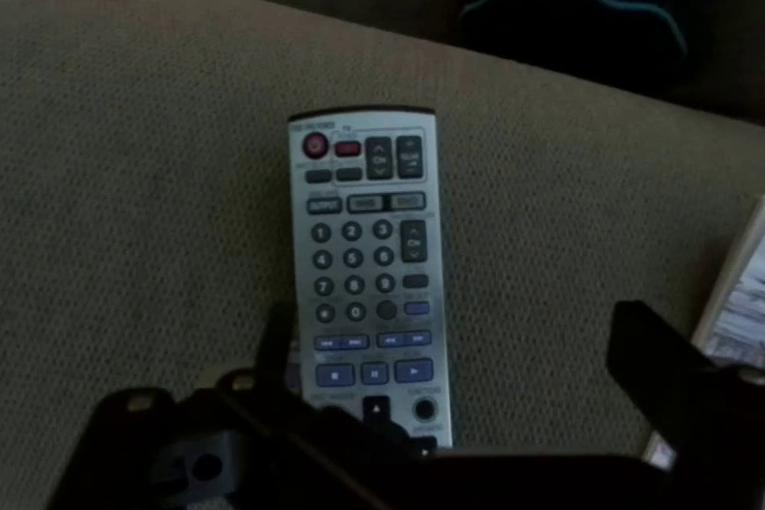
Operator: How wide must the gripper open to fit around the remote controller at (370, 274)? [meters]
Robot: 0.053 meters
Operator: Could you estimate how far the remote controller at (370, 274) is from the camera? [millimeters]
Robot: 207 millimeters
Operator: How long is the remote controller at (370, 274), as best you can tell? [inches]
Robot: 4.2 inches
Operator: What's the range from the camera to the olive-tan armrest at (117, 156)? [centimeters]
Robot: 22.3 centimeters
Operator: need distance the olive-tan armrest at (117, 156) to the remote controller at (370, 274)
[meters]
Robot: 0.108 meters
